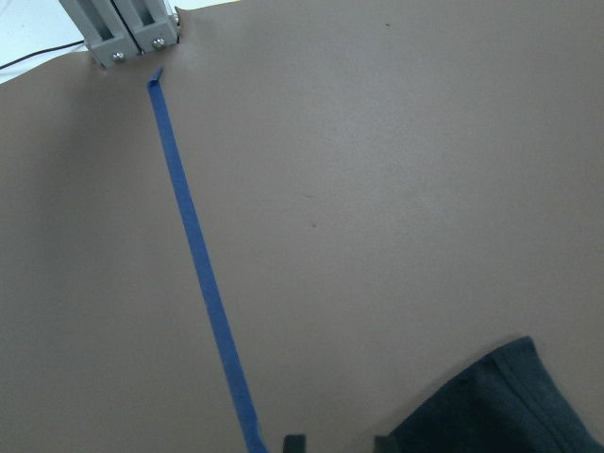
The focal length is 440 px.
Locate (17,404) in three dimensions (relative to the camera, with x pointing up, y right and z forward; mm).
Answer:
(-104, -165, 251)

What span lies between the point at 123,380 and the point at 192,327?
1.91 inches

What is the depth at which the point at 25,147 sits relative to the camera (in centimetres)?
32.6

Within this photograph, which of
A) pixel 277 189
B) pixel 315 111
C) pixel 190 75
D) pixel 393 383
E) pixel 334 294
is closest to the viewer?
pixel 393 383

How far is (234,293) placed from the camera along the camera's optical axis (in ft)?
0.869

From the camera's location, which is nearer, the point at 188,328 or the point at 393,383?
the point at 393,383

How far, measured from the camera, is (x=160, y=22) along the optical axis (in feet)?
1.070

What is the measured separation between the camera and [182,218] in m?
0.289

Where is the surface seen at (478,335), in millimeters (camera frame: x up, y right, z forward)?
(-61, 97, 242)

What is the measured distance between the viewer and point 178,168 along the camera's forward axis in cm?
30.5

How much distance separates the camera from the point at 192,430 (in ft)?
0.775

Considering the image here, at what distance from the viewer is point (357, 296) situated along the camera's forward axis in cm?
25.7

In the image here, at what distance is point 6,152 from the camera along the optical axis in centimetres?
32.6

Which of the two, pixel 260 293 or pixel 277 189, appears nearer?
pixel 260 293

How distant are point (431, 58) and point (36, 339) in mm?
326

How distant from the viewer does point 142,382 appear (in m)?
0.249

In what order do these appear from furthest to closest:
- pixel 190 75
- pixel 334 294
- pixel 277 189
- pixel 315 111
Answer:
1. pixel 190 75
2. pixel 315 111
3. pixel 277 189
4. pixel 334 294

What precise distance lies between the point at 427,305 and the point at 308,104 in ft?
0.535

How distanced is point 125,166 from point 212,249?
0.095 meters

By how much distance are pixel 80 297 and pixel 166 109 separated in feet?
0.484

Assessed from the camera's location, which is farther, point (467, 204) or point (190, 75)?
point (190, 75)

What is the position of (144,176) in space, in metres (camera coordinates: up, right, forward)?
(0.034, -0.111, 0.305)

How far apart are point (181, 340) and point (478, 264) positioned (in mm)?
180
